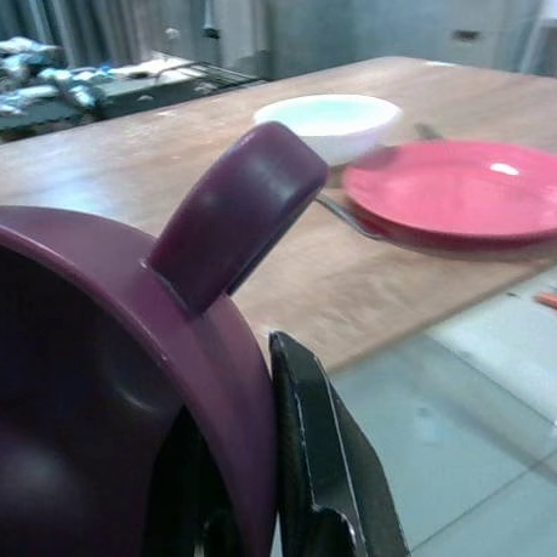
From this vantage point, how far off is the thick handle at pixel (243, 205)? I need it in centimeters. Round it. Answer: 7 cm.
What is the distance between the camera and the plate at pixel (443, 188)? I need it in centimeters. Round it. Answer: 46 cm.
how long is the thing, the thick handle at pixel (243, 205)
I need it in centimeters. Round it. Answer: 3 cm.
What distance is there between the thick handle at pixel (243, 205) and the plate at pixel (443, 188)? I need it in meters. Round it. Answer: 0.44 m.
